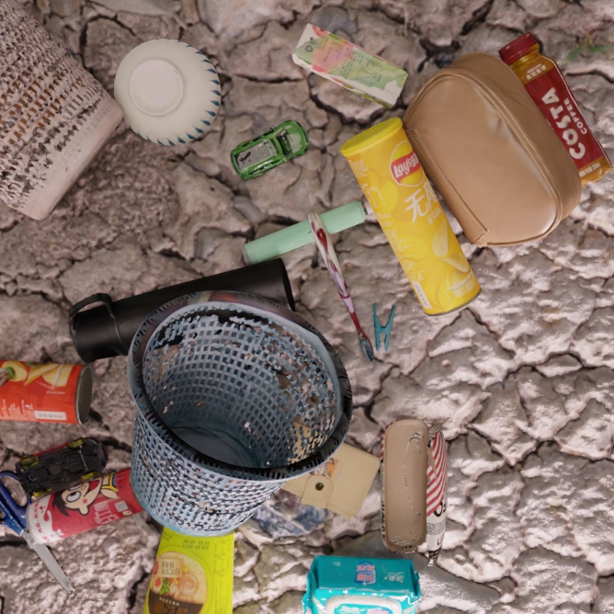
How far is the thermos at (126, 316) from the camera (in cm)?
93.6
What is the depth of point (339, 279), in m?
0.943
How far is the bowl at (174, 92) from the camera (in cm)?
92.0
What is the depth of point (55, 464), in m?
0.969
